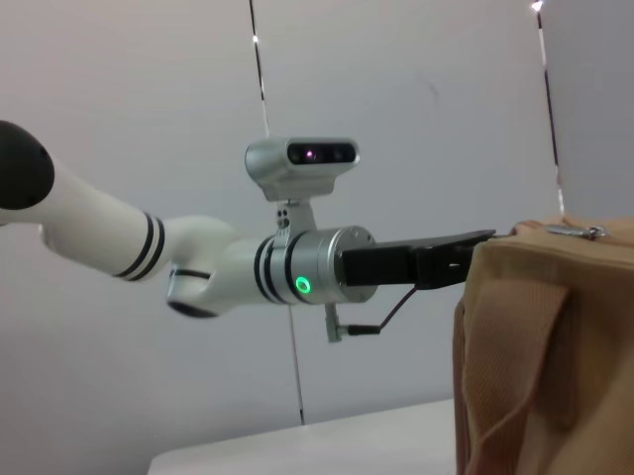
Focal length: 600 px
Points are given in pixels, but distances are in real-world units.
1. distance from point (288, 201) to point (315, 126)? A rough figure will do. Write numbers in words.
Fourteen inches
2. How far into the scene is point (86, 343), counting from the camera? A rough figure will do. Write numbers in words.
Thirty inches
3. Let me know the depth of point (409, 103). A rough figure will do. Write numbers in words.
Thirty-three inches
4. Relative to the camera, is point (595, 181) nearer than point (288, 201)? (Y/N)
N
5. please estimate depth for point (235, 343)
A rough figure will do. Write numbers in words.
Thirty-two inches
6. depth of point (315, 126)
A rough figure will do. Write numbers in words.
Thirty-two inches
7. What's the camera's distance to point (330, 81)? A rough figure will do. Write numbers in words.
Thirty-two inches
